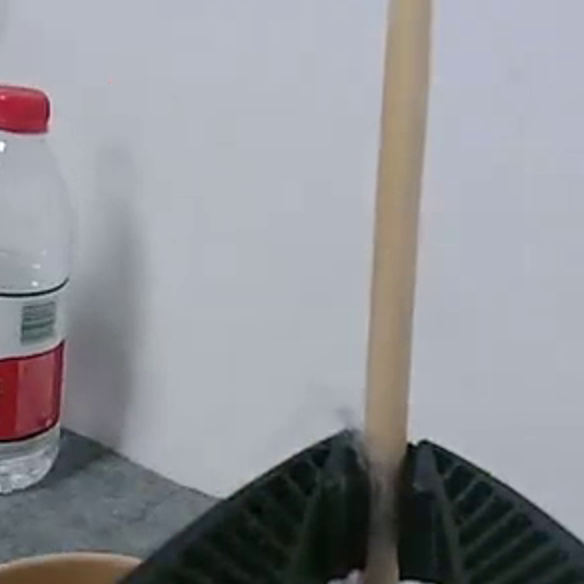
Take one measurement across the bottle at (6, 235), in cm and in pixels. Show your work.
Real span: about 22.4 cm
Opposite edges: (0, 493), (10, 87)
Span in pixels = sqrt((10 - 0)^2 + (493 - 87)^2) = 406 px
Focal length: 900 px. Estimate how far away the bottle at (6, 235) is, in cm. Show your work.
Distance from the camera = focal length * real span / span in pixels = 900 * 22.4 / 406 = 49.7 cm
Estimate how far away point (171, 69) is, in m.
0.499
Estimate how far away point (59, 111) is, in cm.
53.5
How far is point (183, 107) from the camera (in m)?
0.503
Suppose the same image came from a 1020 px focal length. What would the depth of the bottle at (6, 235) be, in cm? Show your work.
Distance from the camera = focal length * real span / span in pixels = 1020 * 22.4 / 406 = 56.3 cm
